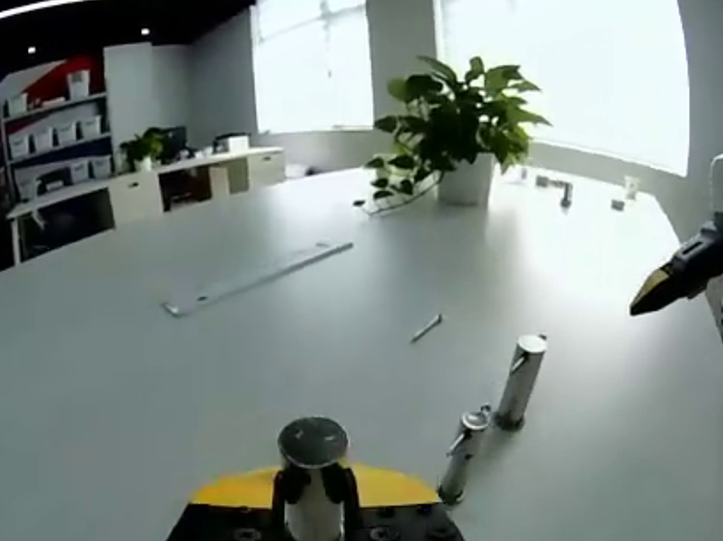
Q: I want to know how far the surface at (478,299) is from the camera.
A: 413 millimeters.
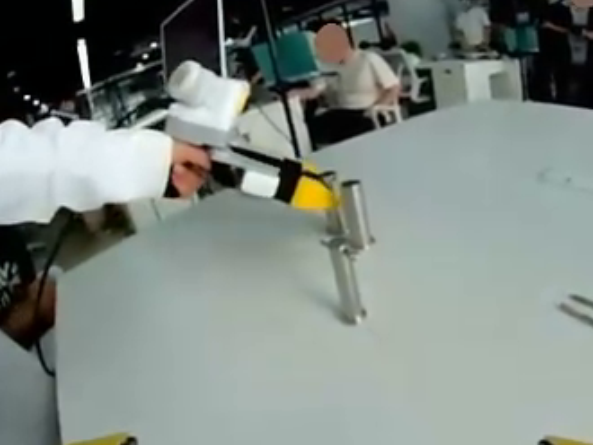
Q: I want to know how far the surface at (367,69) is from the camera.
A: 2290 millimeters.
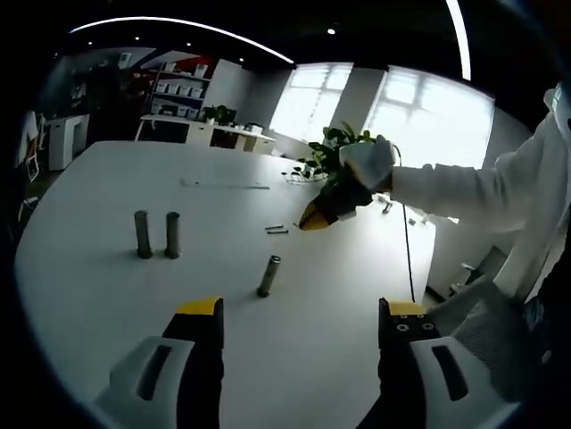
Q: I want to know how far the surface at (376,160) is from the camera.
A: 242 millimeters.
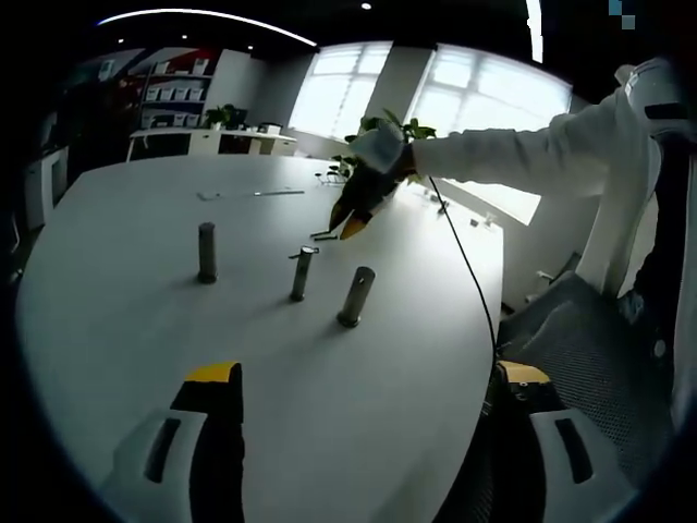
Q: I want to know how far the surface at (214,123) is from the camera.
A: 2174 millimeters.
